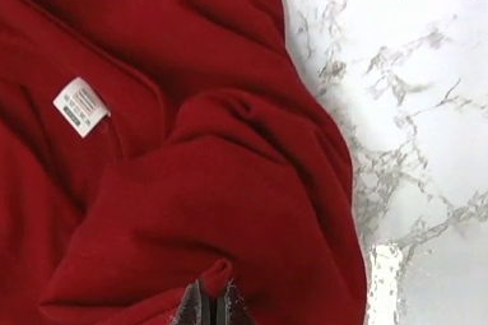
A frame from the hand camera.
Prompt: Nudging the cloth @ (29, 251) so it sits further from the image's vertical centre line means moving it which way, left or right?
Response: left

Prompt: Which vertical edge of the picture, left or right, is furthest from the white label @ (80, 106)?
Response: right

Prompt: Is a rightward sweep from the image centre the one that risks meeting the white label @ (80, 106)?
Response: no

